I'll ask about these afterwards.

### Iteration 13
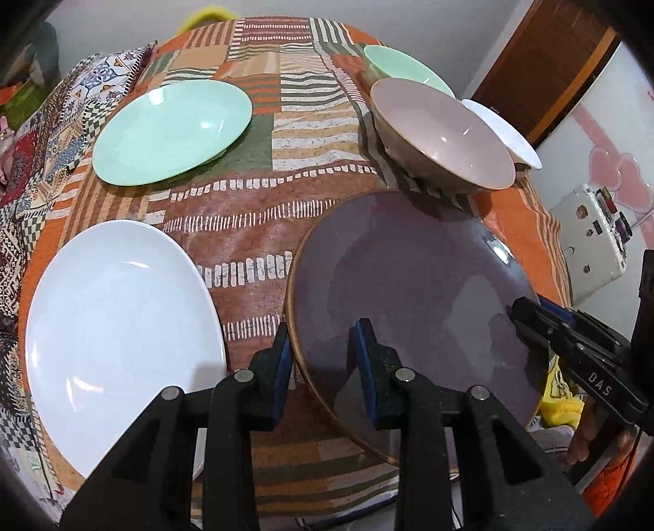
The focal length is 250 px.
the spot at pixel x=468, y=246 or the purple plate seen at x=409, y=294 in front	purple plate seen at x=409, y=294

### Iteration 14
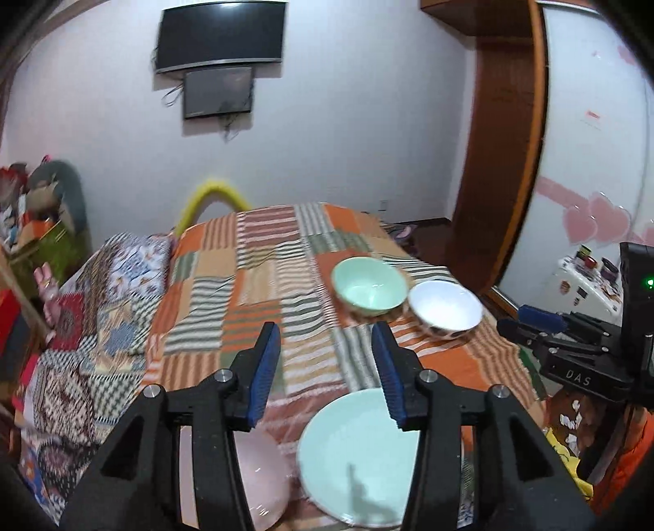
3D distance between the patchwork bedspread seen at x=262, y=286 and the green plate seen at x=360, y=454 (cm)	39.7
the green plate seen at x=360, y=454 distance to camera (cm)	23.5
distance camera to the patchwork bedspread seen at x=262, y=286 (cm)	53.9
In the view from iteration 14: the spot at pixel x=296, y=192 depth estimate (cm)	159.0
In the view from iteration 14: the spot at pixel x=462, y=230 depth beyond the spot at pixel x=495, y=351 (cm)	180.3
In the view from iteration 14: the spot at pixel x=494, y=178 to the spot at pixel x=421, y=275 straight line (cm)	180.7
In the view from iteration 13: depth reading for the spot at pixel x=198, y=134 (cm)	20.1
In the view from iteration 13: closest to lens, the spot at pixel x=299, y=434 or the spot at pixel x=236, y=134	spot at pixel x=299, y=434
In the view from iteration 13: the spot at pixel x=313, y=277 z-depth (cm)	13.1
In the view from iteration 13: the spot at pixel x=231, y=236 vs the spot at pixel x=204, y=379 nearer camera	spot at pixel x=204, y=379
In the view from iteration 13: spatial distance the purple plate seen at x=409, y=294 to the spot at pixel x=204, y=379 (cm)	13.0
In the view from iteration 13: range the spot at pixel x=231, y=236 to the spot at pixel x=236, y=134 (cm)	10.3
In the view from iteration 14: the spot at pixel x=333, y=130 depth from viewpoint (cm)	145.3
